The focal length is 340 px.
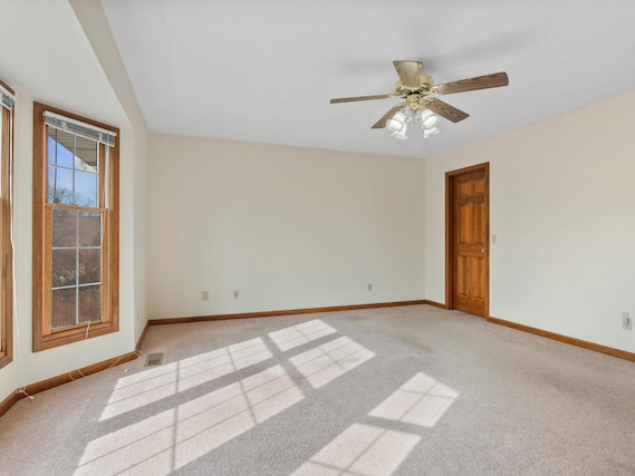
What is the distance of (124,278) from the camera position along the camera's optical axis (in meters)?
3.03

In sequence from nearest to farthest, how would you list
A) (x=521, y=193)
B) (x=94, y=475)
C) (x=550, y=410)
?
(x=94, y=475)
(x=550, y=410)
(x=521, y=193)

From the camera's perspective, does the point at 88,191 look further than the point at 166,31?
Yes

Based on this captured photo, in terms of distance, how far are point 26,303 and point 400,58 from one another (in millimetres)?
3108

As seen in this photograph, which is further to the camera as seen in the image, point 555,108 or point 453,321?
point 453,321

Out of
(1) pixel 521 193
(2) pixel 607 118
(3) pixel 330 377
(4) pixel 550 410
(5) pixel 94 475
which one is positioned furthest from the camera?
(1) pixel 521 193

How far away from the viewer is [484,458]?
1656 millimetres

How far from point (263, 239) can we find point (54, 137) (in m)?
2.56

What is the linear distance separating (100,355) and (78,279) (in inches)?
25.4

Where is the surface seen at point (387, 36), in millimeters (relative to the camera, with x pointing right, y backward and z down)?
(454, -2188, -1298)

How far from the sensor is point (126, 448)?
1764 millimetres

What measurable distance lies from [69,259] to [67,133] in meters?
0.97

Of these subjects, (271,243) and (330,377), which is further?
(271,243)

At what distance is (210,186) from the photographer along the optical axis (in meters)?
4.47

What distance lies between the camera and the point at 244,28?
2.14 m

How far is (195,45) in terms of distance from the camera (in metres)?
2.33

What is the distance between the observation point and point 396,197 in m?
5.45

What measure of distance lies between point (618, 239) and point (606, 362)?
1.13 metres

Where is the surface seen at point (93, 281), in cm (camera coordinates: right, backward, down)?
(-184, -286, 36)

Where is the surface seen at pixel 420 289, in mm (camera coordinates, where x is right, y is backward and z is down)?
(1692, -5585, 845)

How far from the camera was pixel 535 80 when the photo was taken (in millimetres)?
2770

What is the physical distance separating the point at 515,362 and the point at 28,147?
4096mm

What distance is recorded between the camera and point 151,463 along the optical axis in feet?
5.40
